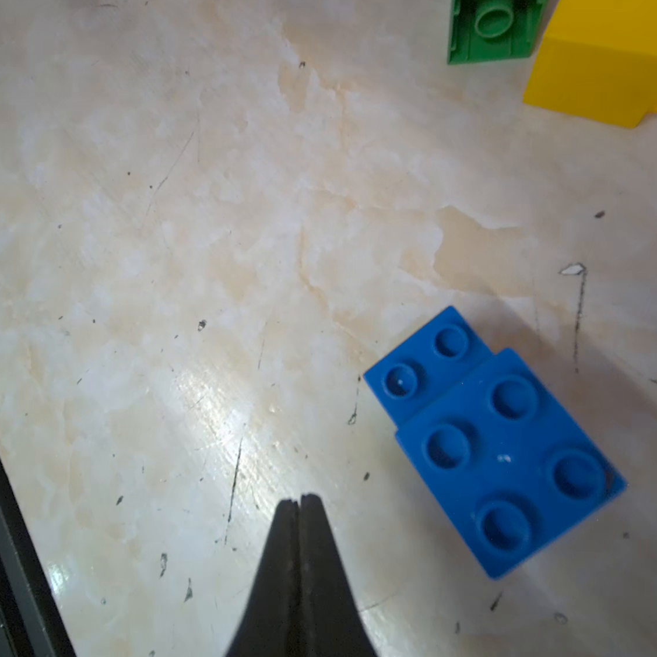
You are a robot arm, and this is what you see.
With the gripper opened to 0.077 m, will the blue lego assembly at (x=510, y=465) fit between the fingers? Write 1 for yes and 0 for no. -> 1
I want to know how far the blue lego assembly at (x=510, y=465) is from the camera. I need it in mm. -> 79 mm
